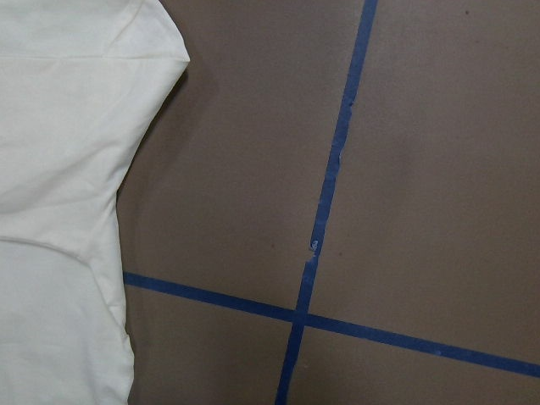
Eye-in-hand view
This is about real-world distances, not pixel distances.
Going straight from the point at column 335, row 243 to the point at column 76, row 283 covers 215 millimetres.
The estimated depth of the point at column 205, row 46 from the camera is 321 millimetres.
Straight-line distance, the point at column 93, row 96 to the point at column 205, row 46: 102 millimetres.
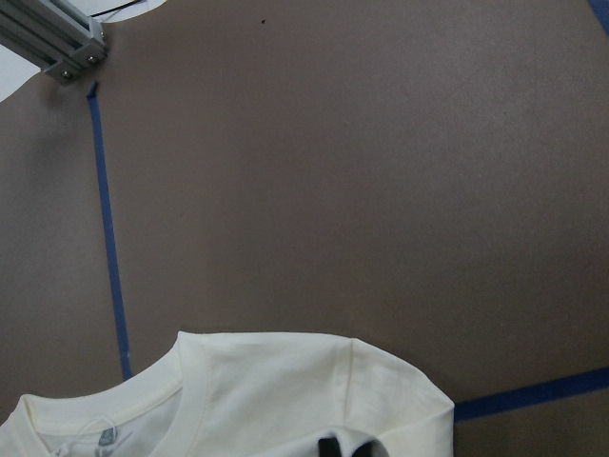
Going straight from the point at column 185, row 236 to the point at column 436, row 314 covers 201 millimetres.
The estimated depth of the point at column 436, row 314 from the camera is 271 millimetres.
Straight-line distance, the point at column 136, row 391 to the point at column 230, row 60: 279 millimetres.
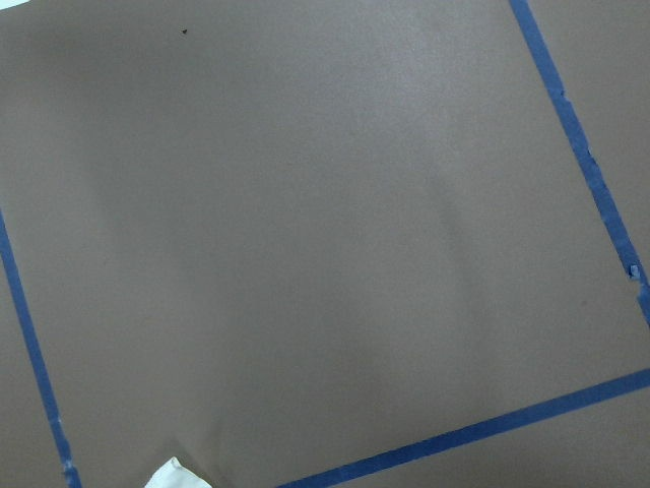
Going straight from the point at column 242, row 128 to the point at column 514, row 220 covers 191 millimetres.
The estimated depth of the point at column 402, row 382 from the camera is 297 millimetres.
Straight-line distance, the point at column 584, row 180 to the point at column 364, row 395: 191 millimetres.
